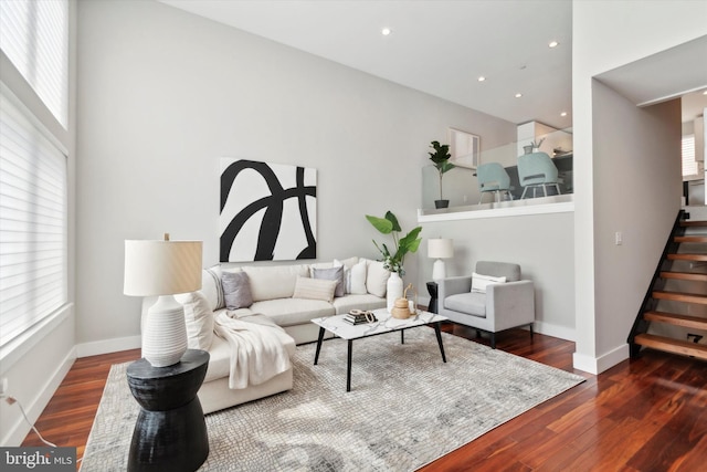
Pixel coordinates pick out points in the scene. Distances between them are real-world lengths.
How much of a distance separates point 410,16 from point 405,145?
2.10 m

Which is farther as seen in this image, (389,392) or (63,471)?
(389,392)

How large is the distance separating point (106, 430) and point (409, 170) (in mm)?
5113

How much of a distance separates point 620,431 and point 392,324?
5.36 ft

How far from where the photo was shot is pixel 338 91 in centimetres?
506

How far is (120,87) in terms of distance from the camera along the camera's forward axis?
3.54 meters

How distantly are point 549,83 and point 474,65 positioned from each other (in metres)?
1.58

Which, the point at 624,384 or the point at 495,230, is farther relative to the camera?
the point at 495,230

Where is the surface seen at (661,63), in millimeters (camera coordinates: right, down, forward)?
(2481, -1390, 2645)

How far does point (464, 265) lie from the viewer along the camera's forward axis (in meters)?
5.06

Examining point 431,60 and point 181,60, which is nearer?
point 181,60

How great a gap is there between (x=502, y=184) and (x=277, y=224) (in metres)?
3.15

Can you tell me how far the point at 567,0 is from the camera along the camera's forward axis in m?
3.68

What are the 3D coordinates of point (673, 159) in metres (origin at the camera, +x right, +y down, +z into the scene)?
(3.85, -0.92, 3.95)

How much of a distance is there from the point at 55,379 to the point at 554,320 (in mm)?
5000

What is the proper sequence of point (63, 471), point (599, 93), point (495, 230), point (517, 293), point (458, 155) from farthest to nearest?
point (458, 155), point (495, 230), point (517, 293), point (599, 93), point (63, 471)

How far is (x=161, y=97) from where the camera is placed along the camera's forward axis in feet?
12.3

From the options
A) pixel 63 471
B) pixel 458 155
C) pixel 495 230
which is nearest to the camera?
pixel 63 471

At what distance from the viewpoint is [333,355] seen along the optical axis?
3.30 metres

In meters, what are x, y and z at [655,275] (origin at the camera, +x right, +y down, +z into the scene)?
(3.35, 0.44, 3.63)

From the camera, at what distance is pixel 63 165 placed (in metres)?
3.00

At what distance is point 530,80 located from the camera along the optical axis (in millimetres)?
5543

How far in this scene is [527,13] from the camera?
154 inches
